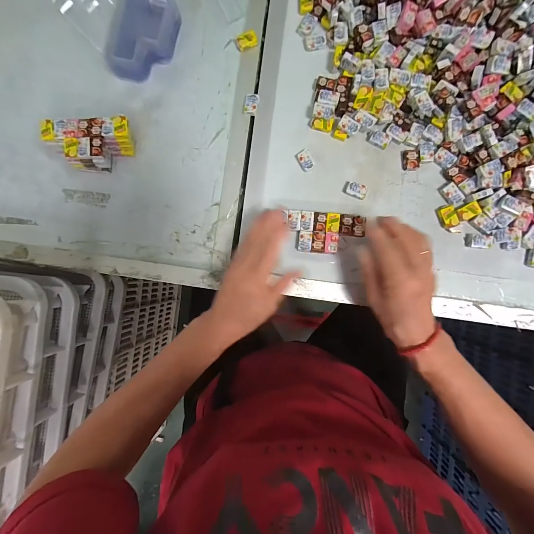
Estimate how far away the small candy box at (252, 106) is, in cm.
35.6
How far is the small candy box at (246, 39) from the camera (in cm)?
36.1
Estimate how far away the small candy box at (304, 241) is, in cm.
34.0
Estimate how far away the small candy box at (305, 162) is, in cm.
34.9
